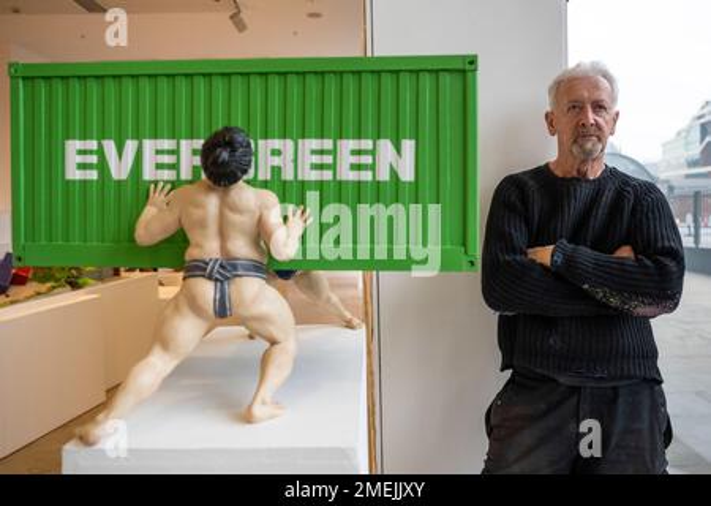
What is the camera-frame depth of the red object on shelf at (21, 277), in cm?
303.4
